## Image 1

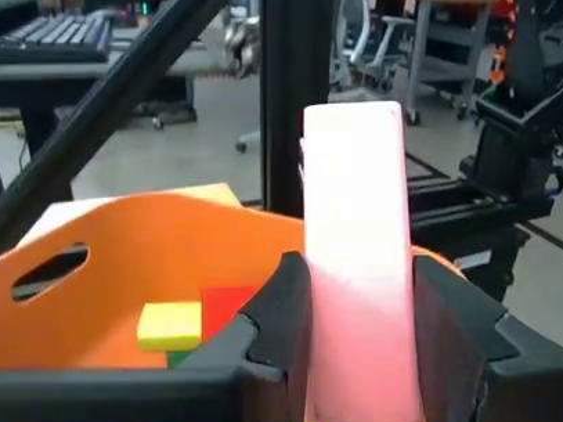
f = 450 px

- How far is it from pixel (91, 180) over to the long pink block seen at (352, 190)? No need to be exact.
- Roughly 243 centimetres.
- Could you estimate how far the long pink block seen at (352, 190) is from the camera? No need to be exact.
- 10 centimetres or so.
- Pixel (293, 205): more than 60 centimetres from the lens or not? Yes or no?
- No.
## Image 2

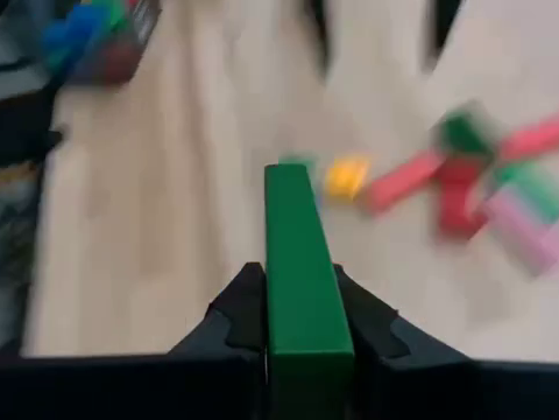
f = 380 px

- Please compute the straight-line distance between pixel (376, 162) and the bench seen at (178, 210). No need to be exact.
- Roughly 21 centimetres.
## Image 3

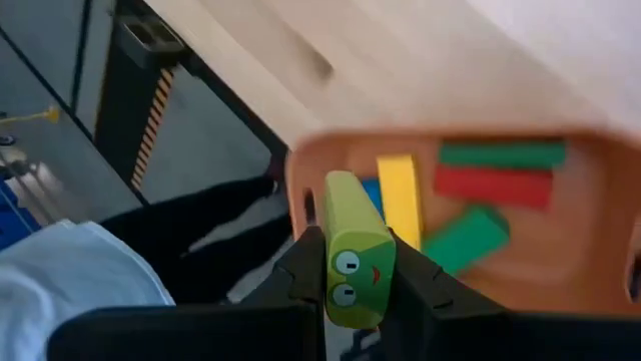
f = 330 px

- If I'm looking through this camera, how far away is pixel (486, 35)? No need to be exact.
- 22 centimetres or so.
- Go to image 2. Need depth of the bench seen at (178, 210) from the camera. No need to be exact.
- Approximately 38 centimetres.
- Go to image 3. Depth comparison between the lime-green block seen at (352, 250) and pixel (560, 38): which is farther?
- The farther one is pixel (560, 38).
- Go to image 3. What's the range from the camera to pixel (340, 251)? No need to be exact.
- It's 8 centimetres away.
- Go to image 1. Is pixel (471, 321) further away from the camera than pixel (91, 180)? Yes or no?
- No.
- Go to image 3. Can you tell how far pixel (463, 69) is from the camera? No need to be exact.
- I'd estimate 23 centimetres.
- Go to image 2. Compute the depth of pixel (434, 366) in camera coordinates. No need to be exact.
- Approximately 5 centimetres.
